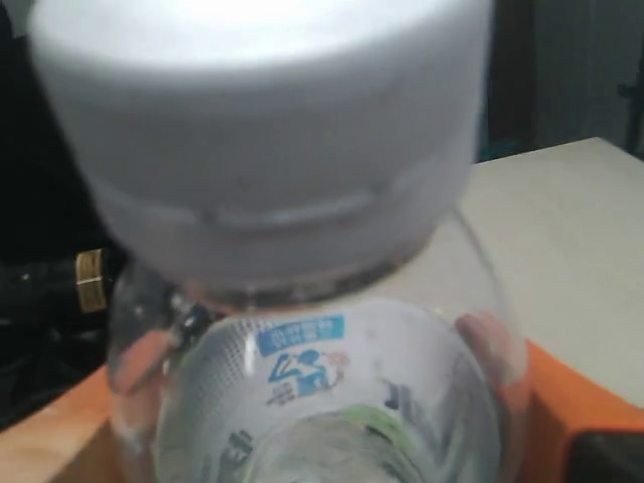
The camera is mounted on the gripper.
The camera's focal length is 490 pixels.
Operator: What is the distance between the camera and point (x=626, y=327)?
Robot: 19.6 inches
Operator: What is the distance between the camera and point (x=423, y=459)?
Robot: 2.5 inches
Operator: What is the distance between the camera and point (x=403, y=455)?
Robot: 2.5 inches
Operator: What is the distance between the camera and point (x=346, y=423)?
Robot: 2.6 inches
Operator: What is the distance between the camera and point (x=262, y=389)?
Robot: 2.6 inches
